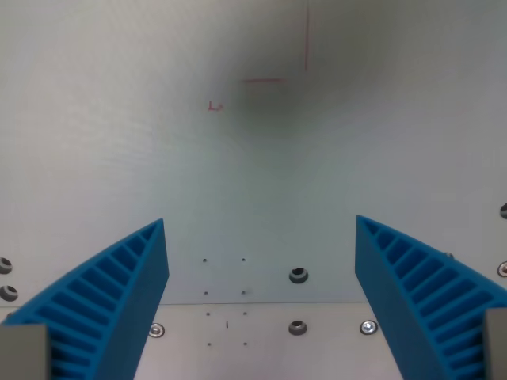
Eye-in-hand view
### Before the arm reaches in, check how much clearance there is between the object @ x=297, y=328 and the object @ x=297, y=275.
0.04 meters

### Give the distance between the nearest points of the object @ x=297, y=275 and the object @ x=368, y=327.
0.08 meters

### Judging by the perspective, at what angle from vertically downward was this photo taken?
23 degrees

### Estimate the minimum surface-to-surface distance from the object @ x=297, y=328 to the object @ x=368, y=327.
0.05 meters

